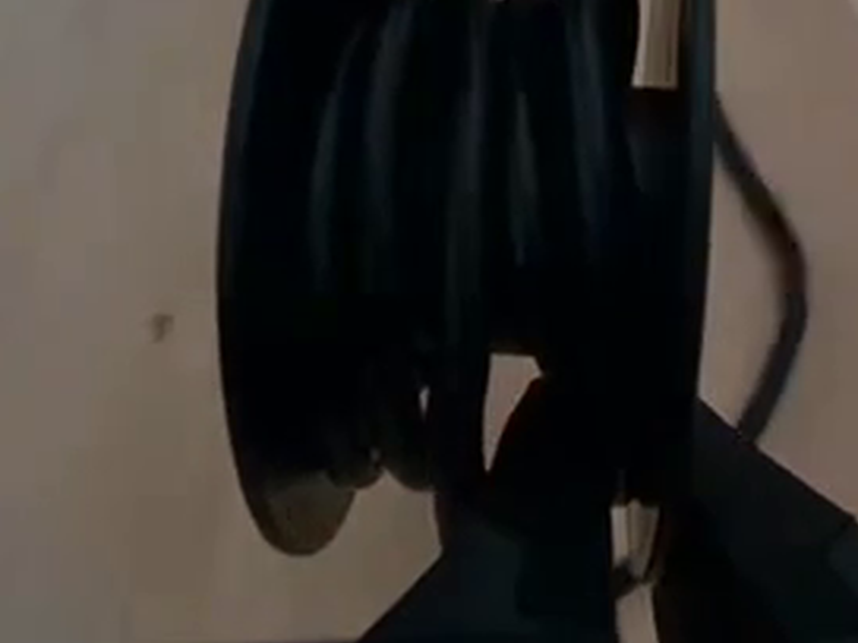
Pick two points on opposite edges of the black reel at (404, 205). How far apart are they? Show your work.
Physical size ≈ 4.2 cm
Edge pixels: (223, 199), (708, 217)
Size in pixels = sqrt((708 - 223)^2 + (217 - 199)^2) = 485 px
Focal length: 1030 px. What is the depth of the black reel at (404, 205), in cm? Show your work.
Depth = focal length * physical size / size in pixels = 1030 * 4.2 / 485 = 8.9 cm
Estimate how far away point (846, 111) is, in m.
0.219
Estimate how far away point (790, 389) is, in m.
0.177
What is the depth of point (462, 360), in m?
0.093
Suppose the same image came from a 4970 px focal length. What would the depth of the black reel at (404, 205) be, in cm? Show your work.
Depth = focal length * physical size / size in pixels = 4970 * 4.2 / 485 = 43.0 cm
